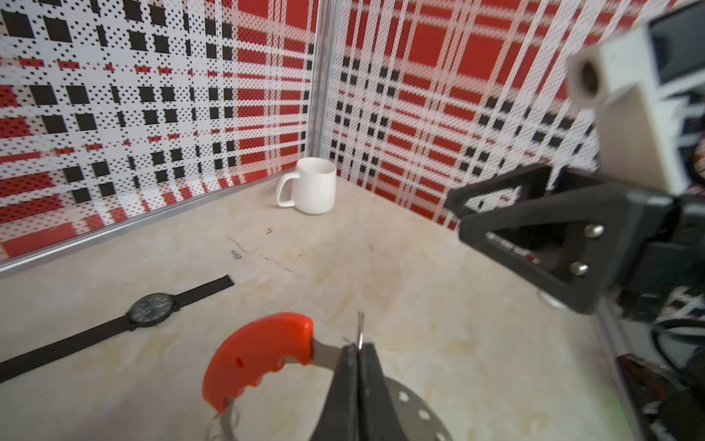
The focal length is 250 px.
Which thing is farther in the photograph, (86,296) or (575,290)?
(86,296)

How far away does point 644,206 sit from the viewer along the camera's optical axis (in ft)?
0.388

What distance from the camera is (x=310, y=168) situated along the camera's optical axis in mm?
530

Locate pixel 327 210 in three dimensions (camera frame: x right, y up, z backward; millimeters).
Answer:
(-65, 15, -533)

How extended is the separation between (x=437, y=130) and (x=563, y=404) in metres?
0.505

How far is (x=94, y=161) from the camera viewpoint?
1.224 ft

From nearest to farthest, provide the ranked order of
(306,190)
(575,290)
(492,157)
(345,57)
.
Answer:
(575,290) < (306,190) < (492,157) < (345,57)

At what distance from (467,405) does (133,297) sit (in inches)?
16.30

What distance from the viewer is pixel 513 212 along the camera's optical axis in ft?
0.476

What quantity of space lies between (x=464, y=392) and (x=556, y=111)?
0.497 metres

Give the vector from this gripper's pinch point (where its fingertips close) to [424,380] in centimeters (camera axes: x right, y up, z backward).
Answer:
(8.0, -13.0, -20.3)

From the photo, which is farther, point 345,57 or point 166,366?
point 345,57

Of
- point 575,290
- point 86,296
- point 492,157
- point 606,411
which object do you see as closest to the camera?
point 575,290

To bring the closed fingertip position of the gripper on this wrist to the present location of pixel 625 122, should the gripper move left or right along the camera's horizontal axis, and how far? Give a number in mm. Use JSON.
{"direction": "right", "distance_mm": 152}

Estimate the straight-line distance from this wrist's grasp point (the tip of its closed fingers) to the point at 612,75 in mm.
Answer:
183

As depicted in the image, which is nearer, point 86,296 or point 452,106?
point 86,296

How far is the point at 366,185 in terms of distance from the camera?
74.4 cm

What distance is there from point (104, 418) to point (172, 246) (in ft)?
0.697

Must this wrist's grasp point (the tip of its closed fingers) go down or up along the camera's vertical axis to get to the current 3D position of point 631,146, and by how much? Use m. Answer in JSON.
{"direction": "up", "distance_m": 0.090}

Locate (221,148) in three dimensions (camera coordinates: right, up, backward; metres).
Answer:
(-0.296, 0.141, -0.536)

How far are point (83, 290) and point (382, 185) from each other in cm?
60.5

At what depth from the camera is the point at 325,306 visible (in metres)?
0.350

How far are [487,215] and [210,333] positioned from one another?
0.312 meters

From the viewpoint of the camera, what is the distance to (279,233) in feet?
1.487

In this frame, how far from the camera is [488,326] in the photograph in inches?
15.14

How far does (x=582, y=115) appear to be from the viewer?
18.26 inches

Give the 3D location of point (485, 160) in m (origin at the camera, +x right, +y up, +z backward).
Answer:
(0.292, 0.124, -0.566)
